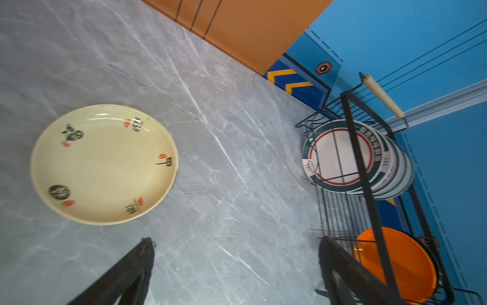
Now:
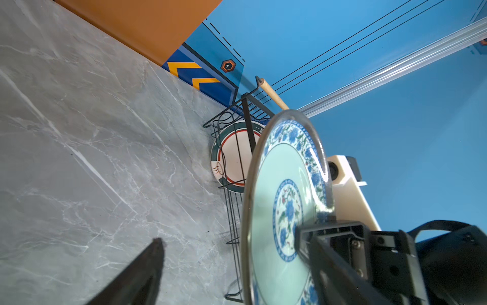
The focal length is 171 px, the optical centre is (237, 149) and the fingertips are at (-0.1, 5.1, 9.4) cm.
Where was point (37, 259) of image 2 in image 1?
[198, 199]
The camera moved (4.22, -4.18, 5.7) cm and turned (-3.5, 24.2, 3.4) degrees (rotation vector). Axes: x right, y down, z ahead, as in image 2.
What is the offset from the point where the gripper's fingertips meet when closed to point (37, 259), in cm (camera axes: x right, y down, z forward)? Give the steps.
Match in image 1: (198, 199)
Lens distortion: small
Without the rotation = (198, 199) rotated by (3.5, -24.2, -3.4) degrees = (113, 202)
Shift in x = 113 - 37 = 76 px
Pixels from centre = 113 - 237 = -124 px
Depth = (focal length * move right - pixels from centre * move ahead) / shift = (171 * 4.22 - (-124) * 5.7) / 76 = (721.62 - (-706.8)) / 76 = 1428.42 / 76 = 18.8 cm
Right of the camera: about -22.0 cm
Down from the camera: about 11.3 cm
From the fingertips = (right, down, depth) - fingertips = (-22.0, 11.3, 18.8) - (-0.1, 5.1, 9.4) = (-21.9, 6.2, 9.4) cm
Between the fingers? no
